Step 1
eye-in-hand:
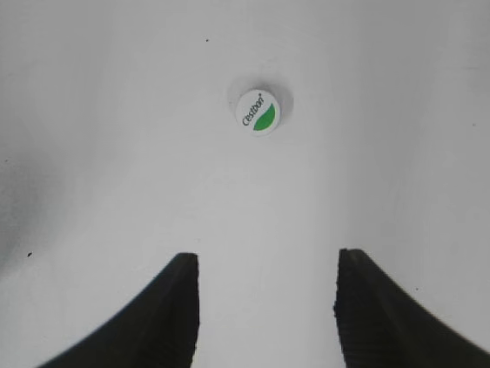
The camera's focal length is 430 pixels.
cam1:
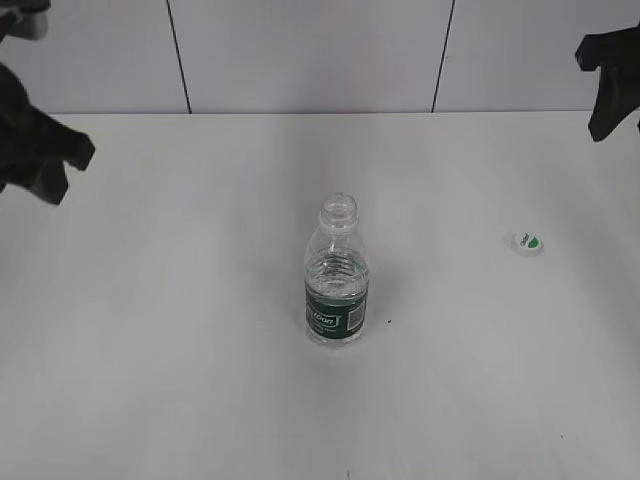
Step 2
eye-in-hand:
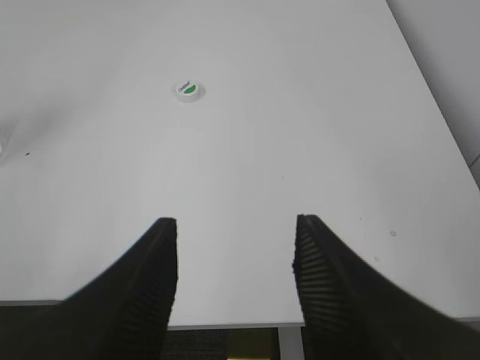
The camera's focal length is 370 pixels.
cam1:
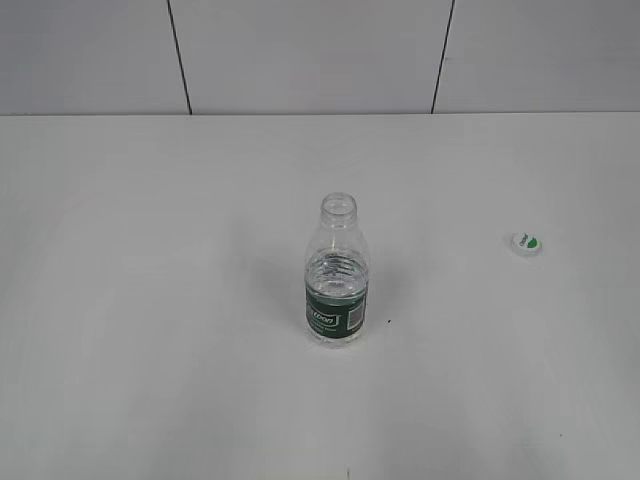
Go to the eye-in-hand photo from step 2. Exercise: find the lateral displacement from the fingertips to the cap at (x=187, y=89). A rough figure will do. Left 0.06 meters.
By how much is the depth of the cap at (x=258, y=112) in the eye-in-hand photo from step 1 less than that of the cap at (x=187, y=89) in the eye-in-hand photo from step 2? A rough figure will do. 0.19 meters.
